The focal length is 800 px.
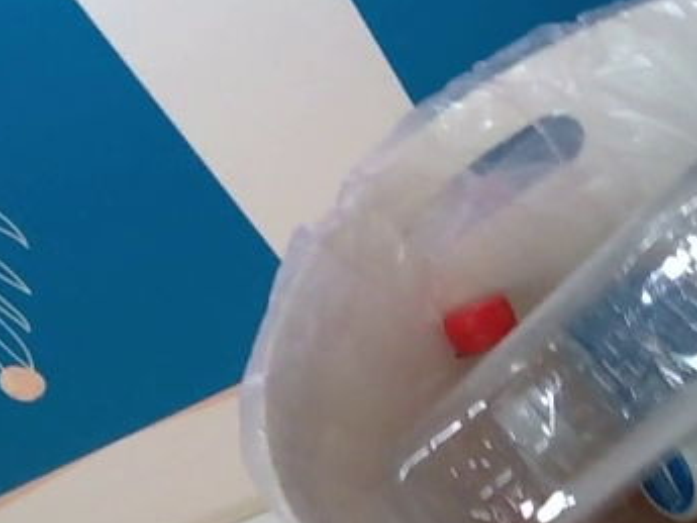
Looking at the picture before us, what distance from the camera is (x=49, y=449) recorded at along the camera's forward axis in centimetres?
61.5

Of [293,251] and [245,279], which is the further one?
[245,279]

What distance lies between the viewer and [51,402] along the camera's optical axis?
58.6 cm

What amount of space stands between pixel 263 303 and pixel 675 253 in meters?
0.35

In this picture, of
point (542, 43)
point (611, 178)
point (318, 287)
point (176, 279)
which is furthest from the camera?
point (176, 279)

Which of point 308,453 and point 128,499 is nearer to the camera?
point 308,453

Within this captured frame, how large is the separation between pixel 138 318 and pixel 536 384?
36.2 cm

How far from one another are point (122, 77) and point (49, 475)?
0.36 meters

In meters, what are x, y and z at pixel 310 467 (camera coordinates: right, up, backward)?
(-0.013, -0.068, -0.259)

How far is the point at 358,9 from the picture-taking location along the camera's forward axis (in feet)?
1.42

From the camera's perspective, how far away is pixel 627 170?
0.36m

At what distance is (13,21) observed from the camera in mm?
423

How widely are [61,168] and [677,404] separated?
377mm

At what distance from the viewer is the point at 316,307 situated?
0.30 meters

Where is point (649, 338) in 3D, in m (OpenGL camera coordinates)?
(0.085, -0.022, -0.232)

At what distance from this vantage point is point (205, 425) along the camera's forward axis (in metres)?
0.61

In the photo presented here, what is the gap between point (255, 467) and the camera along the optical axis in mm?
243

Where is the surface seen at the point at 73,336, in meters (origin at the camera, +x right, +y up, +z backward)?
(-0.196, -0.053, -0.551)

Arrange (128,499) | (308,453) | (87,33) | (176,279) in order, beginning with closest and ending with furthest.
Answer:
(308,453) < (87,33) < (176,279) < (128,499)

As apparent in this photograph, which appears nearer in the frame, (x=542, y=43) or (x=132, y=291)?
(x=542, y=43)

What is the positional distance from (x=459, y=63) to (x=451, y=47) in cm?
1.1

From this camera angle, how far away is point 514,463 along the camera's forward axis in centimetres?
23.9

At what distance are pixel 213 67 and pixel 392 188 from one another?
15.4 centimetres
